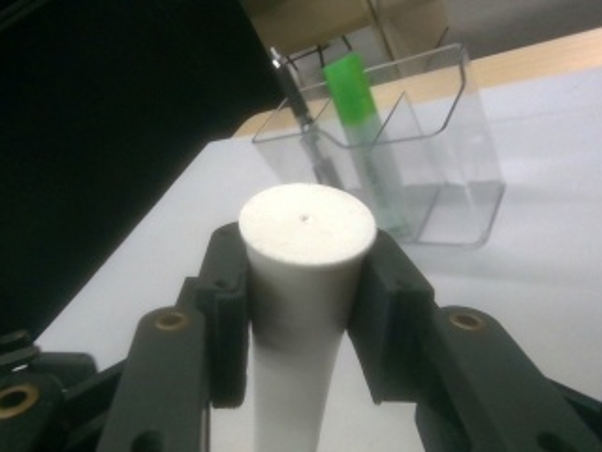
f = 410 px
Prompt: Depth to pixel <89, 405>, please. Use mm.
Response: 61 millimeters

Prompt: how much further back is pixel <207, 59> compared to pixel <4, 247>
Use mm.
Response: 415 millimeters

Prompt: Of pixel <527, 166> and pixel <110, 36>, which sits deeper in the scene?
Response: pixel <110, 36>

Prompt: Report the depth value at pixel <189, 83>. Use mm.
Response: 1278 millimeters

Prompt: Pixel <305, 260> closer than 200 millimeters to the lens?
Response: yes

